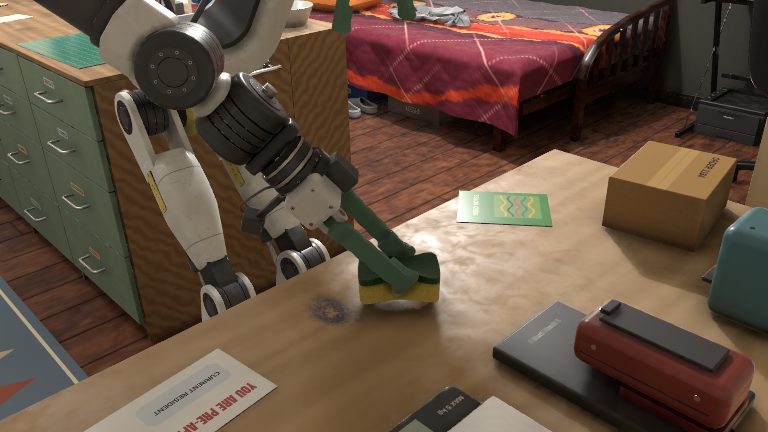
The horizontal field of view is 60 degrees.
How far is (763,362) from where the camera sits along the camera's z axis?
704 mm

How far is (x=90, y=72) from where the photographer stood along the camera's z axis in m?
1.787

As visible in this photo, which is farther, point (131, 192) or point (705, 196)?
point (131, 192)

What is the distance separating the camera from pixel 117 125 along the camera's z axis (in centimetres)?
181.2

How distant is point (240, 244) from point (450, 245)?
143.2cm

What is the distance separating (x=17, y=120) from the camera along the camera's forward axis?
90.59 inches

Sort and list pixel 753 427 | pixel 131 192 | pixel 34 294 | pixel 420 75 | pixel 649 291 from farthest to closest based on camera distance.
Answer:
pixel 420 75
pixel 34 294
pixel 131 192
pixel 649 291
pixel 753 427

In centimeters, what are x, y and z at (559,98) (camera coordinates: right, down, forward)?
(90.1, -60.3, 342.5)

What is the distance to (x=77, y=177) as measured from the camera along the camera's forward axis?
2029 millimetres

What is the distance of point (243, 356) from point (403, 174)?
8.337 feet

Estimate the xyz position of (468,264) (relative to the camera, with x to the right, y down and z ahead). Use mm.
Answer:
(113, 65, 889)

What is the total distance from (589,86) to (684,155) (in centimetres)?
265.2

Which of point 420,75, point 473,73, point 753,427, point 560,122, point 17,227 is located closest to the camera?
point 753,427

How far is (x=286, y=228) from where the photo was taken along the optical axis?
5.003ft

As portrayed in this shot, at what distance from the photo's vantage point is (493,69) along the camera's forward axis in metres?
3.195

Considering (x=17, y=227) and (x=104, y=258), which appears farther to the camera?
(x=17, y=227)

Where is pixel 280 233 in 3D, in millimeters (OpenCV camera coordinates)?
(-238, 40, 1534)

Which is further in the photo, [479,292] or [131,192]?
[131,192]

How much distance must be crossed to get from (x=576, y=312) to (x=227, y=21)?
0.993 metres

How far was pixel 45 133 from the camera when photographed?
83.25 inches

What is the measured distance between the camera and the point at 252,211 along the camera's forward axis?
30.42 inches

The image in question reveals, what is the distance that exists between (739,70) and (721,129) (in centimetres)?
46.1

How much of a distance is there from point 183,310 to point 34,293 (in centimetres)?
63.1
